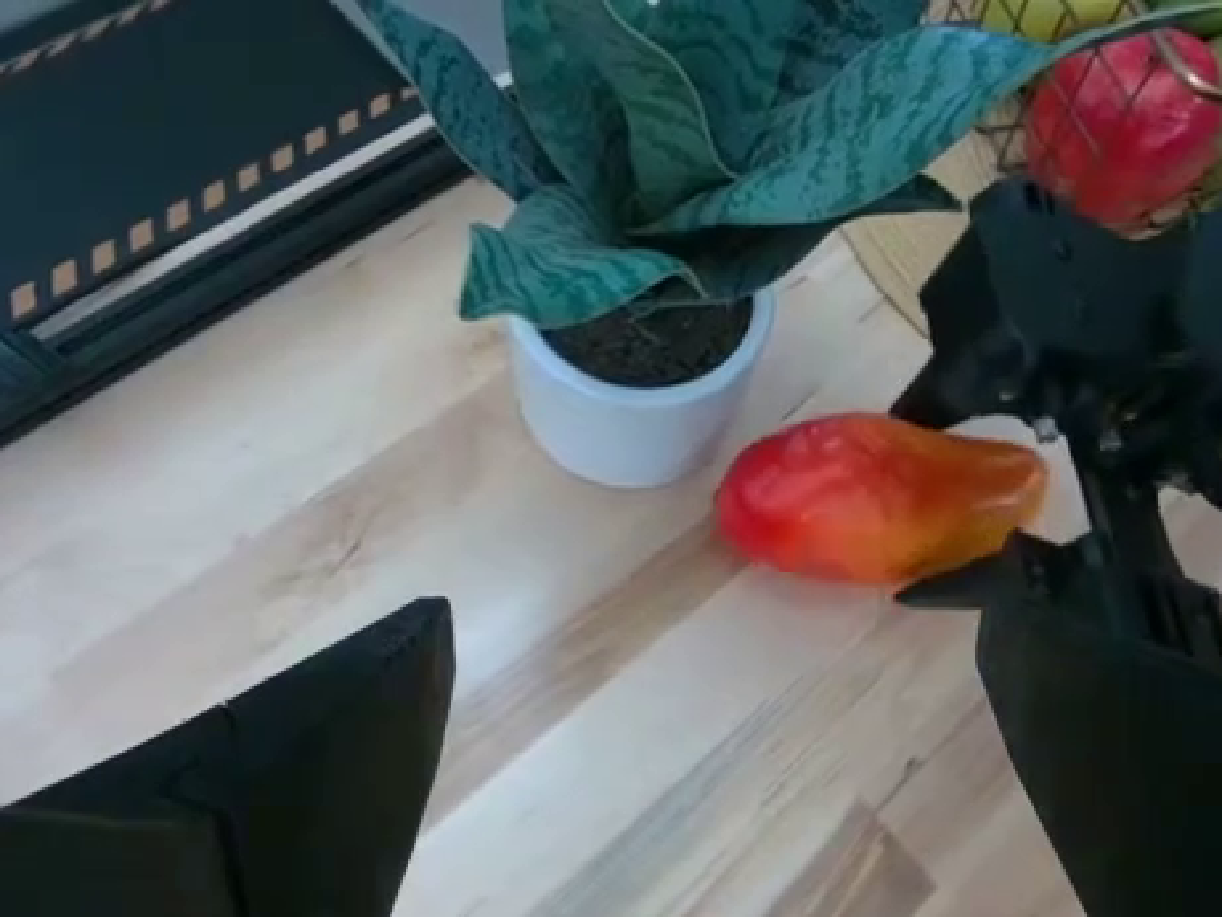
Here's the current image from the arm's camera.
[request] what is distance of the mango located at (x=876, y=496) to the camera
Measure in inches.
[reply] 11.7 inches, roughly.
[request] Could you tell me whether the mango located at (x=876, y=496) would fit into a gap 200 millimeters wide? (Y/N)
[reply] Y
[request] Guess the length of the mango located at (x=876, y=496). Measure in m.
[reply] It's 0.113 meters long.
